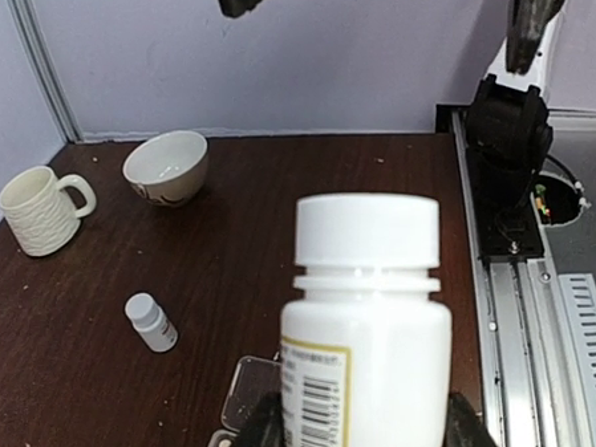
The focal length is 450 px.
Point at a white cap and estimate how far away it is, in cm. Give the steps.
Location: (344, 230)
Edges: (296, 231), (438, 231)
Size in pixels = 438 - 296 = 142 px
True size ~ 2.6 cm
Depth = focal length * true size / size in pixels = 450 * 2.6 / 142 = 8.2 cm
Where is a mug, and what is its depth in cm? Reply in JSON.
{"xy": [41, 214], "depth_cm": 47.0}
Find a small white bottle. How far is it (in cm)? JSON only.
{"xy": [148, 316], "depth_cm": 35.8}
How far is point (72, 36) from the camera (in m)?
0.653
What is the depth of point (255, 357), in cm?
38.1
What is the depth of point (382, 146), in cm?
62.9
